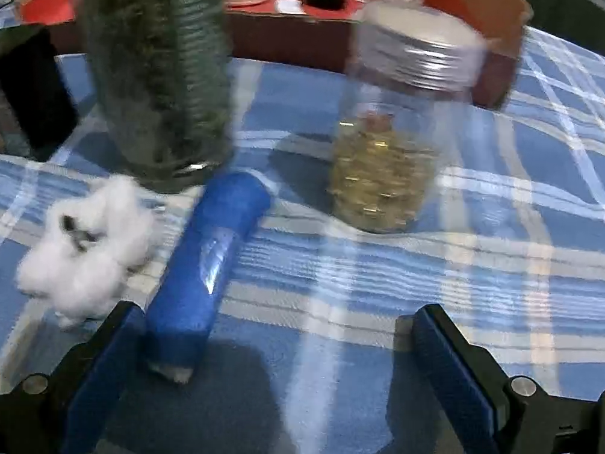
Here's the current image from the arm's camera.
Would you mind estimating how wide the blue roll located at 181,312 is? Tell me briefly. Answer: Measured across, the blue roll located at 181,312 comes to 2.1 centimeters.
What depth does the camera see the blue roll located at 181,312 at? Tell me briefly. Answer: The range from the camera to the blue roll located at 181,312 is 10.7 centimeters.
